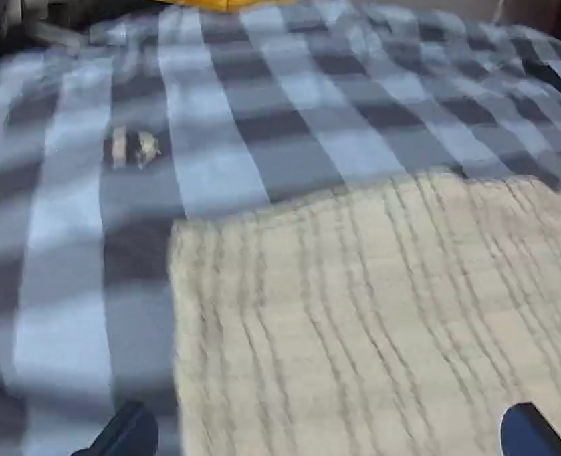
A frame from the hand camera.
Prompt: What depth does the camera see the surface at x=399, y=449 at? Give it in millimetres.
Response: 208

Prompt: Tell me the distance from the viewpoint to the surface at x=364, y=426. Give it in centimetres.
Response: 22

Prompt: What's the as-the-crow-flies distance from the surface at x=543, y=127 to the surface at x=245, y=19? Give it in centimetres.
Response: 55

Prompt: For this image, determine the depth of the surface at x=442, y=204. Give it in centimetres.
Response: 37

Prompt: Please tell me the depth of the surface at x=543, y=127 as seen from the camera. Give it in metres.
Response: 0.57

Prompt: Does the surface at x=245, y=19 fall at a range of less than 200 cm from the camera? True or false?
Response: True

